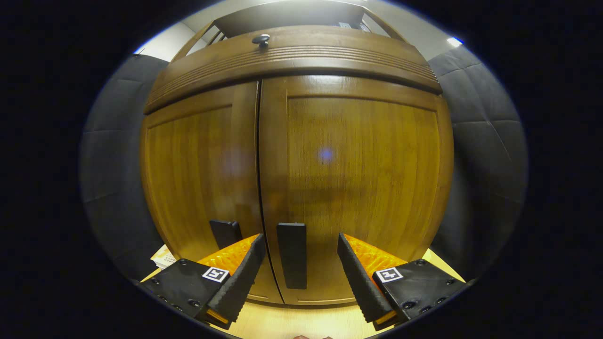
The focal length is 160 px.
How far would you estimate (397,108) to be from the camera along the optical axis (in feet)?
0.456

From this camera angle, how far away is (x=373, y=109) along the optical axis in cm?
14.2

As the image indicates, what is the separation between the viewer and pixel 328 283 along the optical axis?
190 millimetres

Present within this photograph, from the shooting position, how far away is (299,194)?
0.163 m

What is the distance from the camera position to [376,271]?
0.065 meters

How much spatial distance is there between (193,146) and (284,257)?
201mm

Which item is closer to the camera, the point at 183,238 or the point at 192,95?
the point at 192,95

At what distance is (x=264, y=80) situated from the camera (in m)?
0.144

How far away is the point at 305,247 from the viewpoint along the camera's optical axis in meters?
0.156

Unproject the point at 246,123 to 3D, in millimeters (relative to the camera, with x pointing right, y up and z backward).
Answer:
(-62, 62, -151)

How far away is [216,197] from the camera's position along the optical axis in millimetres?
169

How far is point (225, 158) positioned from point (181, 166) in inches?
3.27

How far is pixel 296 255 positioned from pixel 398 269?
5.04 inches

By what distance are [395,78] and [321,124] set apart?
0.136 m

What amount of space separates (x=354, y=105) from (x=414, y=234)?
223 millimetres

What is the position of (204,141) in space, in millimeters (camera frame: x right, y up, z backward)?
(-123, 44, -157)

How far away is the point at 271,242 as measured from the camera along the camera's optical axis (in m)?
0.177

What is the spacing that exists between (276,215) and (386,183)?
135 mm

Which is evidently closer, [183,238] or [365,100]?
[365,100]

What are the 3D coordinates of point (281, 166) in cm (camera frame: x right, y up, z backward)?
(-2.2, 0.8, -15.8)

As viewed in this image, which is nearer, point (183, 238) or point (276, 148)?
point (276, 148)
